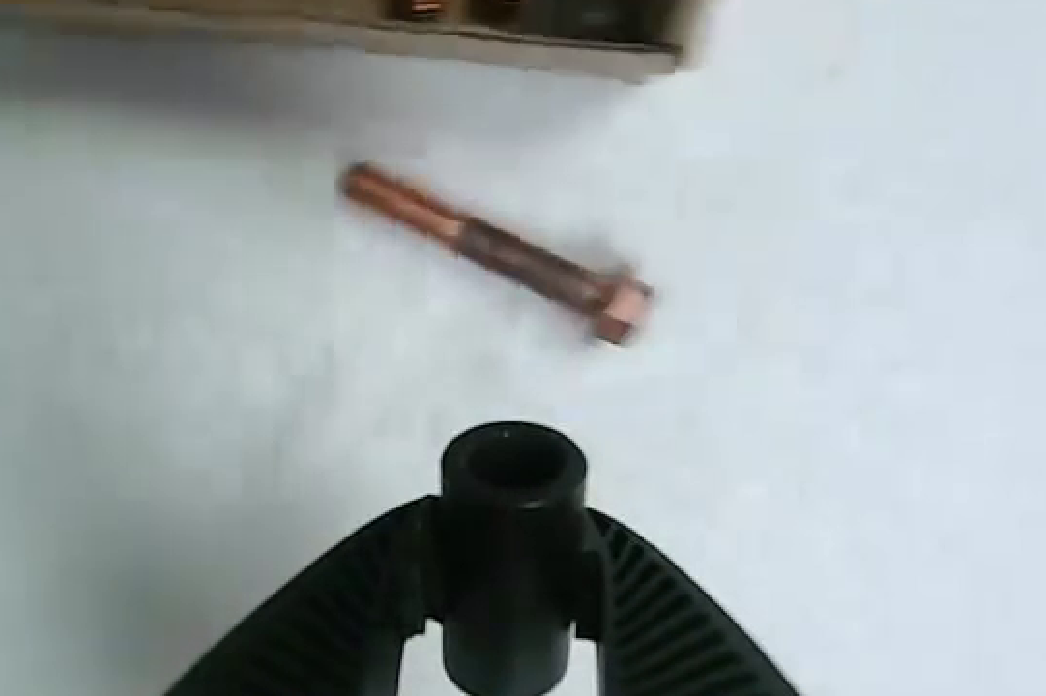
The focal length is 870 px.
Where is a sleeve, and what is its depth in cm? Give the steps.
Pixel: (511, 590)
Opposite edges: (439, 563), (600, 563)
Size in pixels = 600 - 439 = 161 px
Physical size ~ 2.3 cm
Distance = focal length * physical size / size in pixels = 870 * 2.3 / 161 = 12.4 cm
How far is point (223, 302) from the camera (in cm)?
20.5
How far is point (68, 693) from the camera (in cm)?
24.6
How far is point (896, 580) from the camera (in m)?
0.220
